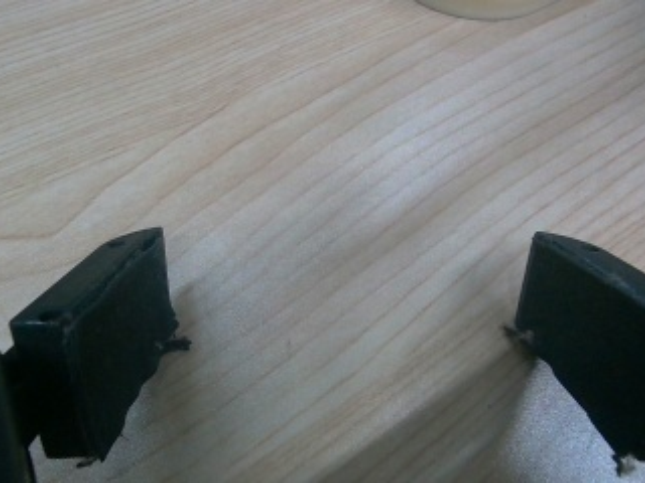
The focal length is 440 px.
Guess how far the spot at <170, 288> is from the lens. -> It's roughly 10.3 centimeters from the lens.
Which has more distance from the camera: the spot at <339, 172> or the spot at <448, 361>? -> The spot at <339, 172>.
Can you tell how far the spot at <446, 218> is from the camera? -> 11.5 centimeters from the camera.
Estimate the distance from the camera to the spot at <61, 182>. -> The camera is 11.6 centimeters from the spot at <61, 182>.
